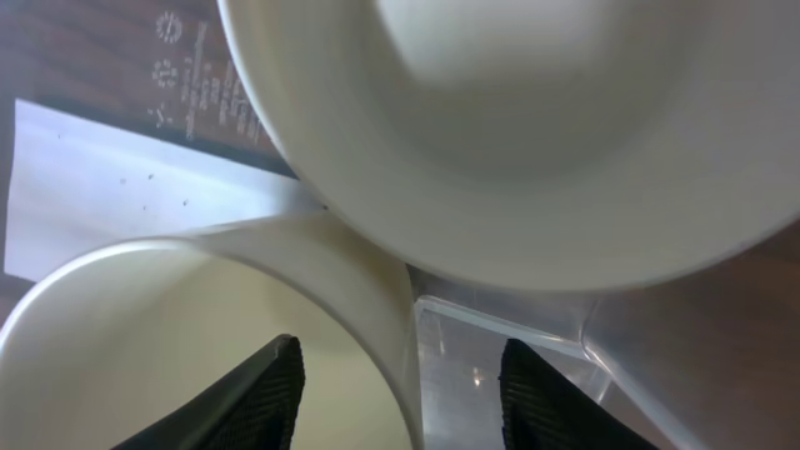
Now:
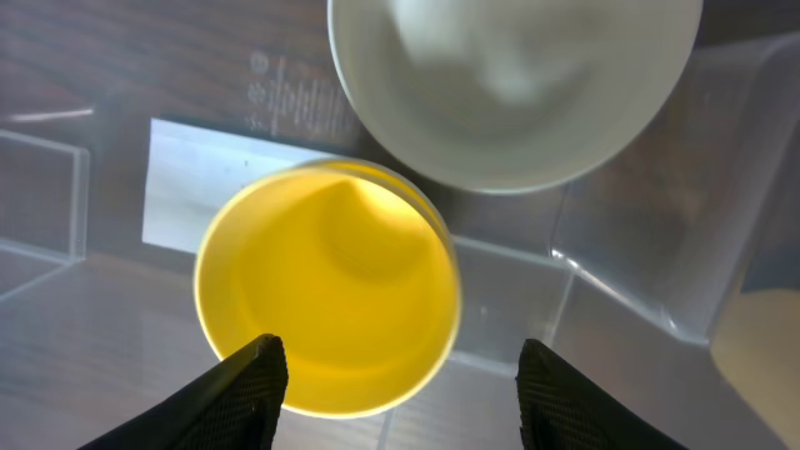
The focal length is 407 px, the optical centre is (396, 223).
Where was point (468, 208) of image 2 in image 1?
hidden
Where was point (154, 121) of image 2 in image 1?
[21, 104]
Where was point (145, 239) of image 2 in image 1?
[6, 267]
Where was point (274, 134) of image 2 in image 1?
[190, 136]
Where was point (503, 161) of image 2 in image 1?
[525, 219]
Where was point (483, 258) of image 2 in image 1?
[479, 337]
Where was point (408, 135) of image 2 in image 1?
[364, 163]
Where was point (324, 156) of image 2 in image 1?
[259, 174]
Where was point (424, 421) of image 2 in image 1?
out of view
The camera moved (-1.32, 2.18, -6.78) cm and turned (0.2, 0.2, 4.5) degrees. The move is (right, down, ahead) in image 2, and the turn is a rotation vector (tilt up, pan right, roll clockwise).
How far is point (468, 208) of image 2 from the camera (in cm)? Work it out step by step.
In image 1: hidden, so can't triangulate
Depth by eye ~ 21.4 cm
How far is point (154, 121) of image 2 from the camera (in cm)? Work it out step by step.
In image 1: (21, 104)
Lens distortion: small
Corrected for the turn = (21, 104) rotated by (-0.2, -0.2, -4.5) degrees = (11, 135)
Parallax in x = 11 - 154 = -143 px
Pixels from centre = 11 - 396 = -385 px
Depth = (focal length * move right - pixels from centre * move ahead) / parallax = (407 * (-1.32) - (-385) * (-6.78)) / (-143) = (-537.24 - 2610.3) / (-143) = -3147.54 / (-143) = 22.0 cm
